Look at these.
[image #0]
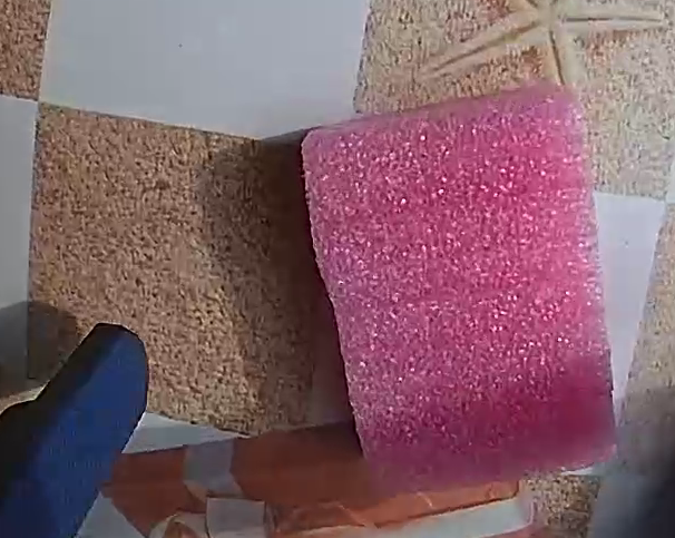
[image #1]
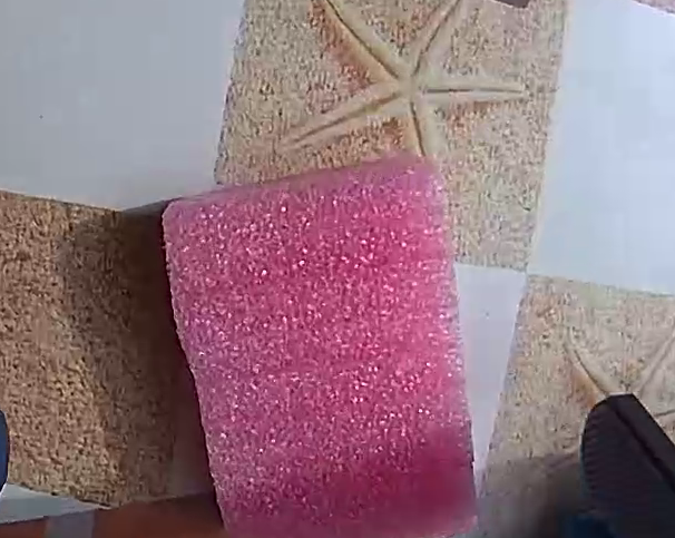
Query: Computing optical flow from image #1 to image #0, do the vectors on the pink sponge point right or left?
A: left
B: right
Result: B: right
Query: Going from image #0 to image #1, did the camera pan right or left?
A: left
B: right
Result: B: right
